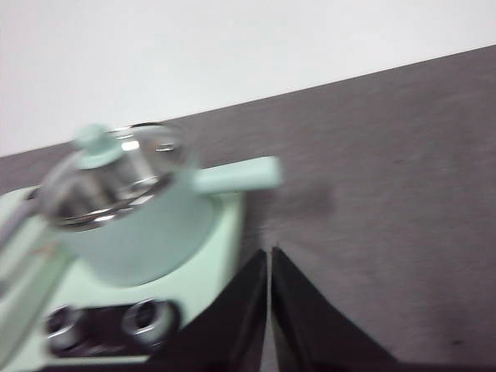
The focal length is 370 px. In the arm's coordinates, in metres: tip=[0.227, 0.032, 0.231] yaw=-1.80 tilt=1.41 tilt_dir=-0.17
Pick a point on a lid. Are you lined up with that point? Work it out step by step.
Lid: at (120, 168)
Where the gripper would land, going straight down: below the image
Error right in the image ≈ -0.166 m
Error up in the image ≈ 0.219 m
Image right, in the arm's axes = (cos(yaw), sin(yaw)) = (cos(-1.80), sin(-1.80)) = (-0.227, -0.974)
Image up, in the arm's axes = (-sin(yaw), cos(yaw)) = (0.974, -0.227)
Move = error right * image right + error up * image up = -0.166 * (-0.227, -0.974) + 0.219 * (0.974, -0.227) = (0.251, 0.112) m
Target = tip + move = (0.227, 0.032) + (0.251, 0.112) = (0.478, 0.144) m
Length of the move = sqrt(0.251^2 + 0.112^2) = 0.275 m
Lined up (within 0.02 m)? 0.275 >= 0.02, so no
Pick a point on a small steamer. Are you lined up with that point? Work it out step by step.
Small steamer: at (144, 232)
Where the gripper would land, going straight down: below the image
Error right in the image ≈ -0.144 m
Error up in the image ≈ 0.164 m
Image right, in the arm's axes = (cos(yaw), sin(yaw)) = (cos(-1.80), sin(-1.80)) = (-0.227, -0.974)
Image up, in the arm's axes = (-sin(yaw), cos(yaw)) = (0.974, -0.227)
Move = error right * image right + error up * image up = -0.144 * (-0.227, -0.974) + 0.164 * (0.974, -0.227) = (0.192, 0.103) m
Target = tip + move = (0.227, 0.032) + (0.192, 0.103) = (0.419, 0.135) m
Length of the move = sqrt(0.192^2 + 0.103^2) = 0.218 m
Lined up (within 0.02 m)? 0.218 >= 0.02, so no
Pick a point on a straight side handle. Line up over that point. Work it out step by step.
Straight side handle: at (240, 174)
Where the gripper would land, going straight down: below the image
Error right in the image ≈ -0.056 m
Error up in the image ≈ 0.209 m
Image right, in the arm's axes = (cos(yaw), sin(yaw)) = (cos(-1.80), sin(-1.80)) = (-0.227, -0.974)
Image up, in the arm's axes = (-sin(yaw), cos(yaw)) = (0.974, -0.227)
Move = error right * image right + error up * image up = -0.056 * (-0.227, -0.974) + 0.209 * (0.974, -0.227) = (0.216, 0.007) m
Target = tip + move = (0.227, 0.032) + (0.216, 0.007) = (0.443, 0.039) m
Length of the move = sqrt(0.216^2 + 0.007^2) = 0.216 m
Already lined up (within 0.02 m)? 0.216 >= 0.02, so no
